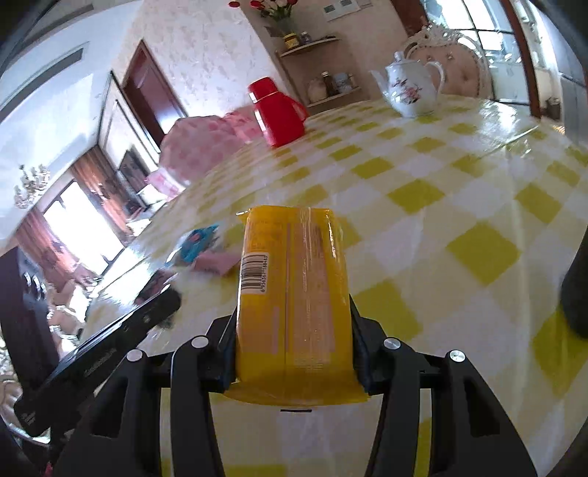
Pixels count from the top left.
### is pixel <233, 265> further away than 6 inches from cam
yes

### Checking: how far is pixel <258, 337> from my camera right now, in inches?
3.3 inches

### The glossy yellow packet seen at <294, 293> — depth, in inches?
3.8 inches

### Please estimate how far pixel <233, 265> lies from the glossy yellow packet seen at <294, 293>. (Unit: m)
0.183 metres

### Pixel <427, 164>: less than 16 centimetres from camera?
no

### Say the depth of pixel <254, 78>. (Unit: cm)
108.6 centimetres

